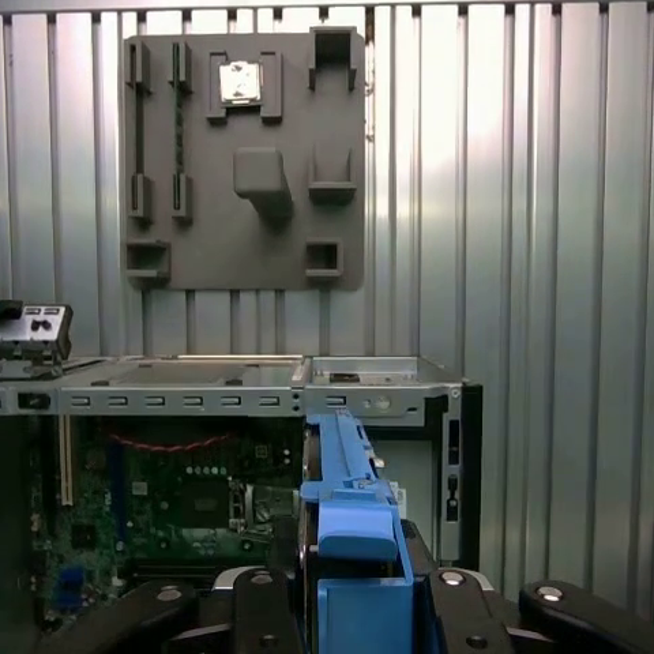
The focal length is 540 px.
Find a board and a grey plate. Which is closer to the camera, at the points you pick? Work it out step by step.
Board: pixel (177, 504), depth ≈ 47.1 cm
Grey plate: pixel (244, 164), depth ≈ 32.6 cm
Compare the depths: 32.6 < 47.1
Closer to the camera: grey plate
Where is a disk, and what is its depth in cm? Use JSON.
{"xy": [346, 512], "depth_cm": 12.8}
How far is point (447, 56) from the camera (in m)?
0.463
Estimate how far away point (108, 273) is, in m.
0.481
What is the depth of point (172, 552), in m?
0.474
